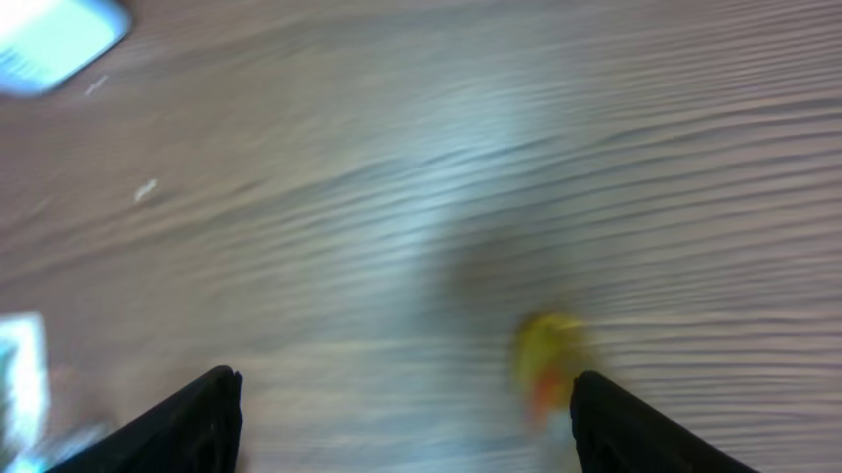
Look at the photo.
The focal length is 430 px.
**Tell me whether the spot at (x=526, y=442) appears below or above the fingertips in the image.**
The spot at (x=526, y=442) appears below the fingertips in the image.

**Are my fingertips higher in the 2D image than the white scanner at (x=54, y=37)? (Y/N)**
N.

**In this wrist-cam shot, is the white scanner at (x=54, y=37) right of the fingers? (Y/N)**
N

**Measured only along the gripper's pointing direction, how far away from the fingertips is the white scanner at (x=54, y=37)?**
About 8.8 in, forward only.

